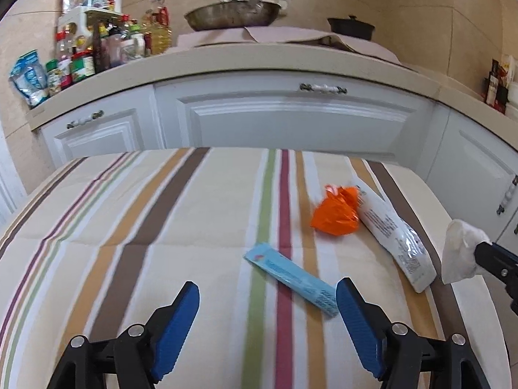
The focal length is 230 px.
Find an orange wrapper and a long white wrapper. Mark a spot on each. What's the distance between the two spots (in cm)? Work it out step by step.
Orange wrapper: pixel (334, 216), depth ≈ 18.6 cm
Long white wrapper: pixel (391, 231), depth ≈ 18.3 cm
Offset in the image plane ≈ 5.7 cm
Depth offset = 18.6 - 18.3 = 0.3 cm
Total distance = √(offset in the image plane² + depth offset²) = √(5.7² + 0.3²) = 5.7 cm
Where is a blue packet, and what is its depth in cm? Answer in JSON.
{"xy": [263, 255], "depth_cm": 18.2}
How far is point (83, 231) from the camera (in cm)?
20.3
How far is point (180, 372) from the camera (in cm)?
11.5
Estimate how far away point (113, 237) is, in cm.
19.8
